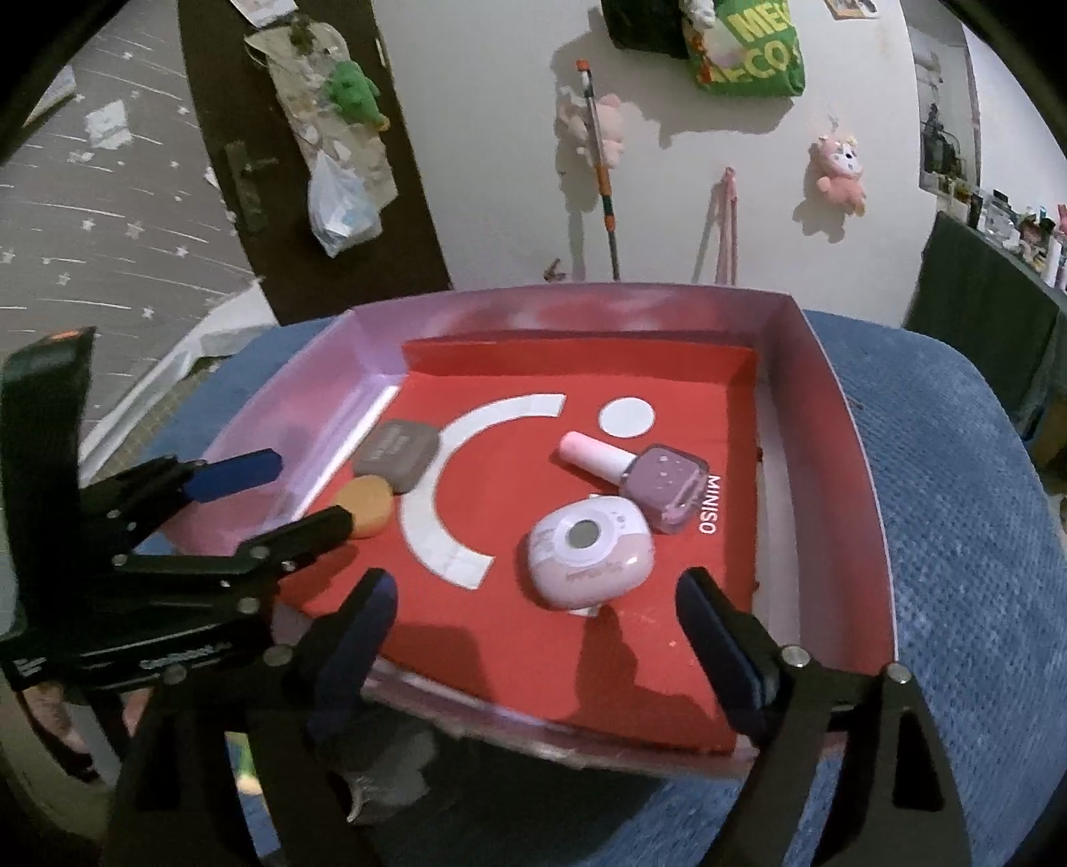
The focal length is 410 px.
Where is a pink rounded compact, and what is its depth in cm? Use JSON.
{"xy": [589, 557], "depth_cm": 15.2}
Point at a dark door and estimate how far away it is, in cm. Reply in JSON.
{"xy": [287, 167], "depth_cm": 70.2}
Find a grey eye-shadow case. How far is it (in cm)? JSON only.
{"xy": [399, 451], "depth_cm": 23.2}
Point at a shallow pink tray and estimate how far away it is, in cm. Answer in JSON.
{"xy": [827, 414], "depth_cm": 13.8}
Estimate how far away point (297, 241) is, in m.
0.813
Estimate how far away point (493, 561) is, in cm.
19.0
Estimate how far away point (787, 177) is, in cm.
83.3
